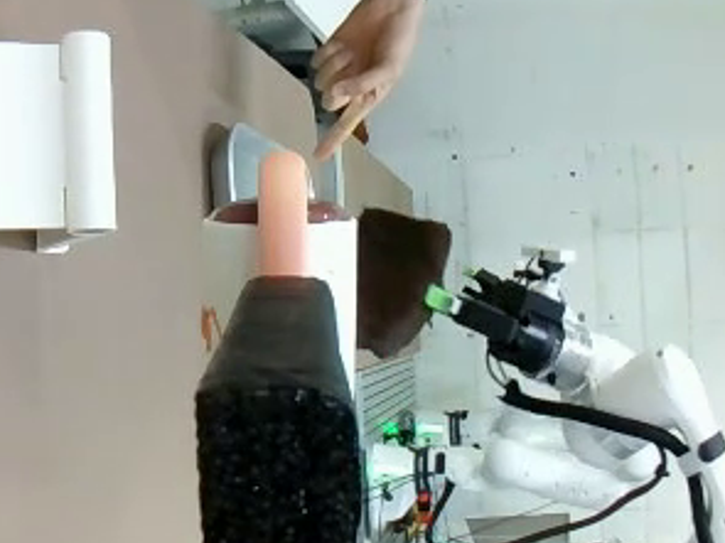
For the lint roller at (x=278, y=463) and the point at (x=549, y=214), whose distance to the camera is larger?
point at (x=549, y=214)
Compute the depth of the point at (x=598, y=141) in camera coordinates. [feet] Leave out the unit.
12.9
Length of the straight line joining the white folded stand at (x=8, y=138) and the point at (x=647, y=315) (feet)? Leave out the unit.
12.3
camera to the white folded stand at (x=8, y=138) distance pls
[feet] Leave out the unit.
1.4
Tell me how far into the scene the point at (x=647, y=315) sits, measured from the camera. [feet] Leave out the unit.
12.7
